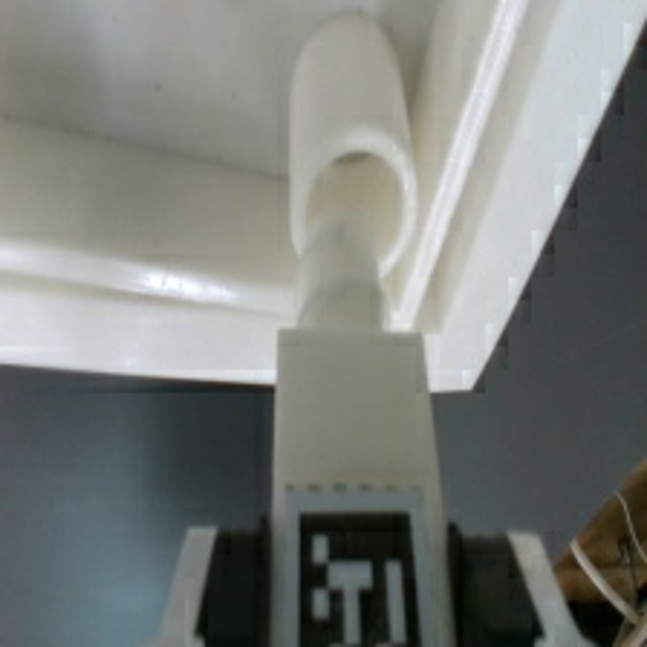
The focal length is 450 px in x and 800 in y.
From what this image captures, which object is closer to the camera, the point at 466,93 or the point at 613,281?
the point at 466,93

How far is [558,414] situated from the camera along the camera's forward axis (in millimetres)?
229

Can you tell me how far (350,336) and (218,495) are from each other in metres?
0.182

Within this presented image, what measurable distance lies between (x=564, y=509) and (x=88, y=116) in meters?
0.283

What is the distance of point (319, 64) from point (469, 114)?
0.124 ft

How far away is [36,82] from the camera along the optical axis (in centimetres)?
12.2

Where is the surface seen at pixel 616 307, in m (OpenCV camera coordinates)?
(0.120, -0.003, 0.191)

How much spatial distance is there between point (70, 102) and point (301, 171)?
0.224ft

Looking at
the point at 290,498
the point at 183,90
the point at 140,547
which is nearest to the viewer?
the point at 290,498

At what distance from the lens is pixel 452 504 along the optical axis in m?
0.269

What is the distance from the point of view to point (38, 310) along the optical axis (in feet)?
0.406

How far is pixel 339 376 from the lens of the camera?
80 mm

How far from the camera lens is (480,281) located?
0.130 m

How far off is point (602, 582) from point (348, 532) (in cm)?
254.4

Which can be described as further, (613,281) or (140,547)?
(140,547)

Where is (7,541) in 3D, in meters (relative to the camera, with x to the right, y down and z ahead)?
(-0.178, 0.070, 0.253)

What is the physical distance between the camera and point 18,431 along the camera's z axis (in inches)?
8.05

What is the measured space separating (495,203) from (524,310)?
0.271ft

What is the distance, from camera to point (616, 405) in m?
0.230

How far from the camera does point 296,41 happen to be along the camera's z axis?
12.2cm

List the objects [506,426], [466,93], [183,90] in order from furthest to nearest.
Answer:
1. [506,426]
2. [183,90]
3. [466,93]

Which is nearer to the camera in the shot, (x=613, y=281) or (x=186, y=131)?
(x=186, y=131)

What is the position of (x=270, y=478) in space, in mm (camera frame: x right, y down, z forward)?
(-31, 48, 241)
